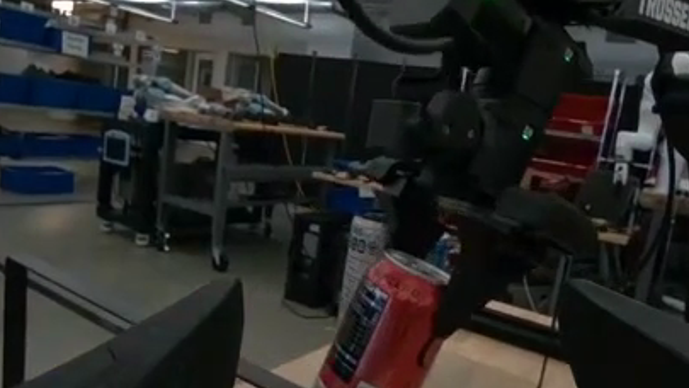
distance from fingertips to the red canned beverage at x=383, y=348 in cm? Leave out the unit.
Answer: 23.4
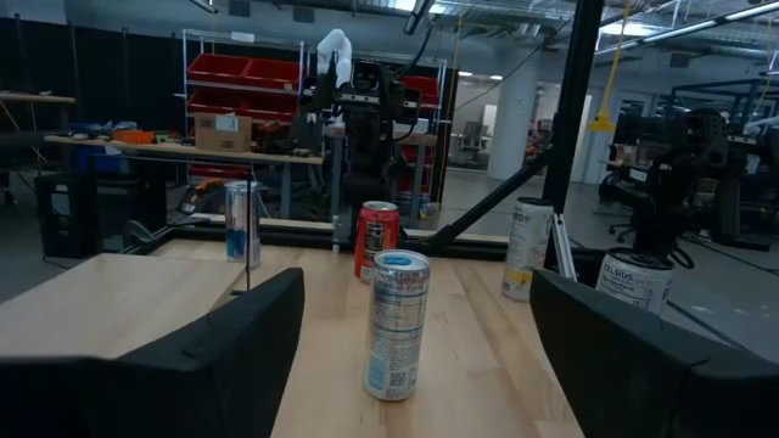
distance from fingertips to the can at x=398, y=323 in cm? Leave out the unit.
Answer: 24.9
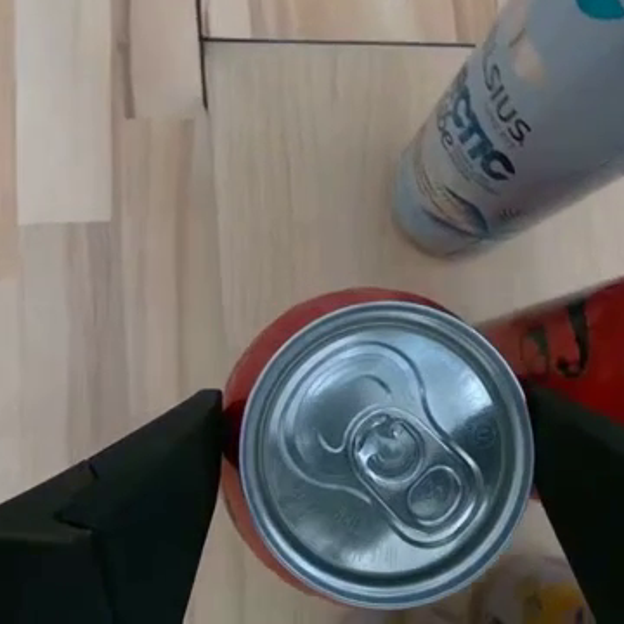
distance from fingertips to the red can at x=377, y=449 in cm? Leave out the unit.
Answer: 1.0
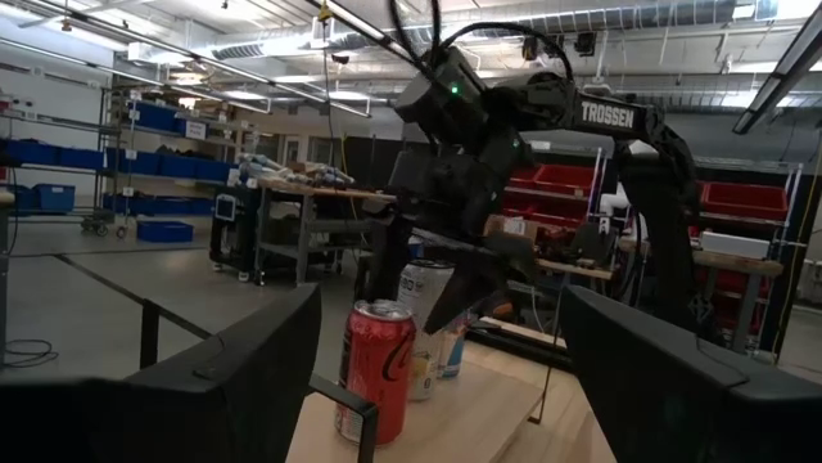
distance from fingertips to the red can at x=376, y=371 in cm? Leave out the unit.
Answer: 27.0
